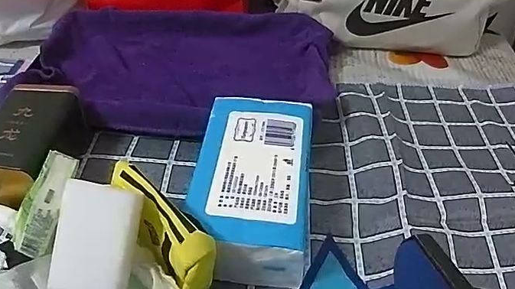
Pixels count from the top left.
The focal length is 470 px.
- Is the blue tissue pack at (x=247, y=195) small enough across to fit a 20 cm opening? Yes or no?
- Yes
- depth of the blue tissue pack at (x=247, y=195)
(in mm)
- Approximately 334 mm.
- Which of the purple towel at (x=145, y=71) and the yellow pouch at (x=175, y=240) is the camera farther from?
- The purple towel, by depth.
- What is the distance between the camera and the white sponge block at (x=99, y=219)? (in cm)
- Maybe 29.5 cm.
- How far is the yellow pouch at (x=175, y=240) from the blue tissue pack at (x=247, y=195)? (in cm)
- About 6.9 cm.
